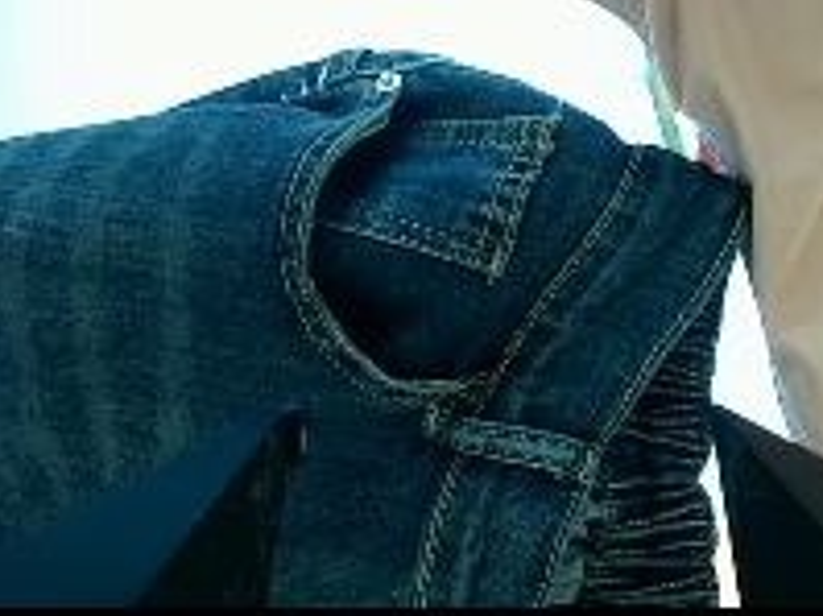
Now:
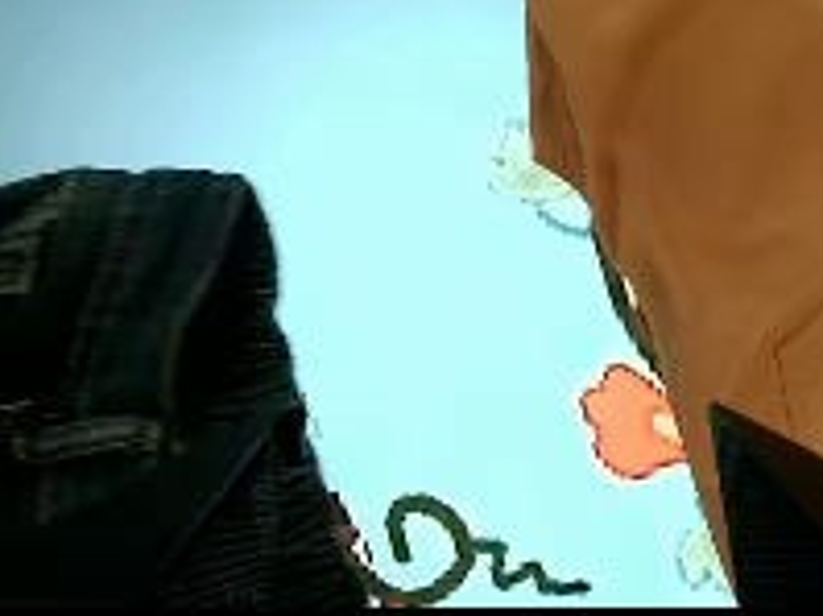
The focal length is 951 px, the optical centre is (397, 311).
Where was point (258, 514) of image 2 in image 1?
on the gripper
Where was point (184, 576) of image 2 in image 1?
on the gripper
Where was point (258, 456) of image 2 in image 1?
on the gripper
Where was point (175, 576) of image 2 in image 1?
on the gripper
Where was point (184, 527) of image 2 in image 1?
on the gripper
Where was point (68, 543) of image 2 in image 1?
on the gripper
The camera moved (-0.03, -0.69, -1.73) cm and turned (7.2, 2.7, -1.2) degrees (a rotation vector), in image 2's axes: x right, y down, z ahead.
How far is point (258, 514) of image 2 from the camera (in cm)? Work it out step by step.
Same point in image 1: it moves with the camera, so can't triangulate
Estimated depth ~ 14.6 cm
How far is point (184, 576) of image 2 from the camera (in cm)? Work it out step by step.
Same point in image 1: it moves with the camera, so can't triangulate
Estimated depth ~ 12.0 cm
